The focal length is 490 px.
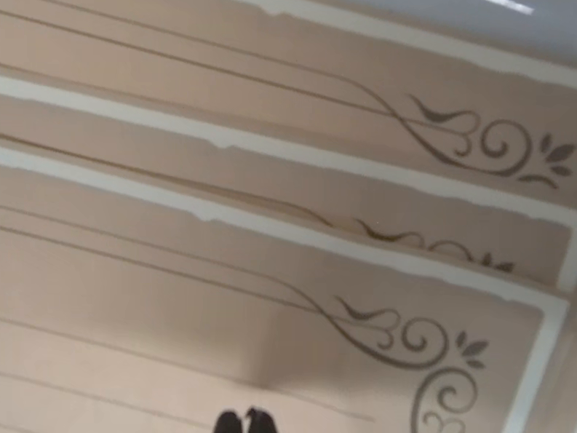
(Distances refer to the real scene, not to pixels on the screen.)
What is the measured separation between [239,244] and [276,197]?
0.040 ft

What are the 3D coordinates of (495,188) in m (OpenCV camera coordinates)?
(0.039, -0.006, 0.099)

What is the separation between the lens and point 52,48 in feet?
0.278

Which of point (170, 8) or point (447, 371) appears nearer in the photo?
point (170, 8)

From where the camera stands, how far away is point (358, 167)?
9.6cm

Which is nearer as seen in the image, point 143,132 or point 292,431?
point 143,132

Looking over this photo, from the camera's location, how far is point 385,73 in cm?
9.0

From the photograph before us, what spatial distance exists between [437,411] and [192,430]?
2.09 inches

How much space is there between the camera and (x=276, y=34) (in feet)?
0.284

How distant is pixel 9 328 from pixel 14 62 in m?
0.053

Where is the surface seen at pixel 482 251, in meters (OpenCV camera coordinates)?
(0.038, 0.006, 0.103)

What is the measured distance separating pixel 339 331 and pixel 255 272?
2.1 centimetres

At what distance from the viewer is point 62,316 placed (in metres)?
0.103

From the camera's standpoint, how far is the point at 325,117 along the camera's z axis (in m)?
0.093

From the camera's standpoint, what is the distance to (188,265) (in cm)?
10.1

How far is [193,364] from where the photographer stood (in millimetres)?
108

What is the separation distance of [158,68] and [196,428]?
0.073 meters

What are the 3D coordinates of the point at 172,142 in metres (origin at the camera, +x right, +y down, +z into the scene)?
(-0.023, -0.014, 0.093)

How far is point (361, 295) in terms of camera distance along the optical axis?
0.345 feet

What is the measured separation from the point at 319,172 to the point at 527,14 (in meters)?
0.044
